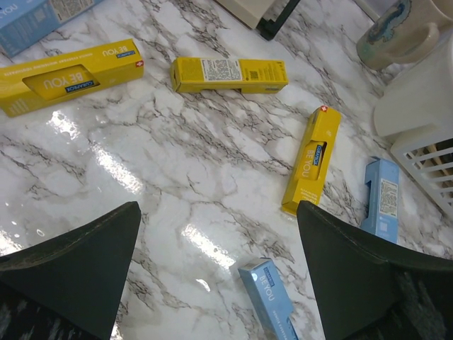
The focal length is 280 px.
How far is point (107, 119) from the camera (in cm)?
34.1
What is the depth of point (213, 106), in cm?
39.3
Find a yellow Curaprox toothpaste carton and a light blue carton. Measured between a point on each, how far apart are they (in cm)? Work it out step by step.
Yellow Curaprox toothpaste carton: pixel (33, 85), depth: about 29.6 cm
Light blue carton: pixel (260, 276), depth: about 31.6 cm
Offset in the image plane: about 32.5 cm
Depth offset = 31.6 - 29.6 = 2.0 cm
Total distance = sqrt(offset in the image plane^2 + depth offset^2) = sqrt(32.5^2 + 2.0^2) = 32.6 cm
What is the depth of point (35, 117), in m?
0.315
